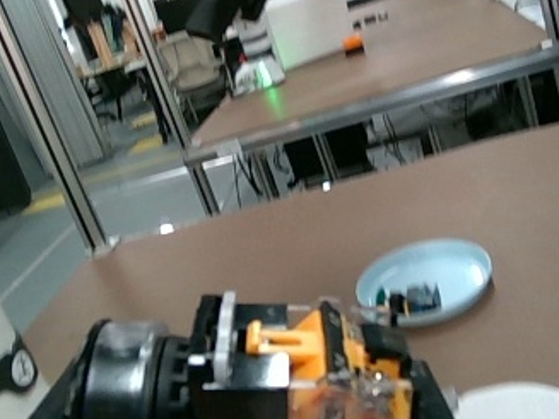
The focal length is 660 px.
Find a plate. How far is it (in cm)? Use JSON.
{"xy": [457, 265], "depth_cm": 89.5}
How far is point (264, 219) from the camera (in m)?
1.306
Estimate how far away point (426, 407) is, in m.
0.129
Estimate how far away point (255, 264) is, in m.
1.130
